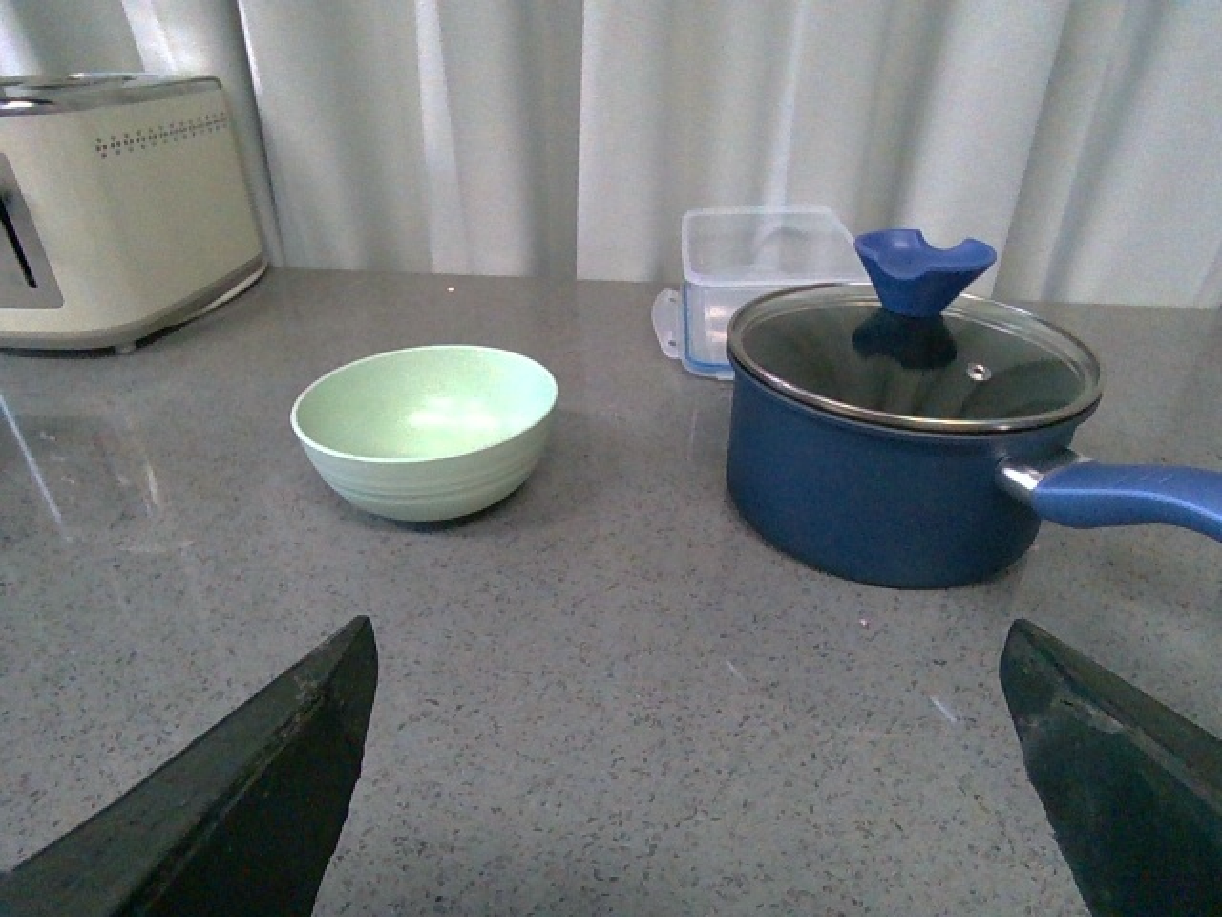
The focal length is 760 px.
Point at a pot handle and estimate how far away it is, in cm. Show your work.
Location: (1075, 491)
Endpoints: (1108, 524), (1113, 465)
Apparent size = √((1113 − 1108)² + (524 − 465)²) = 59 px
Real size ≈ 2.2 cm
Depth = focal length × real size / apparent size = 760 × 2.2 / 59 = 28.3 cm
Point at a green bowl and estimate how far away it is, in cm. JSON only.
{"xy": [422, 434], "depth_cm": 44.2}
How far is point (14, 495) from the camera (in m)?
0.421
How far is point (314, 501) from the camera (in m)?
0.410
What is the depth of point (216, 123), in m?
0.671
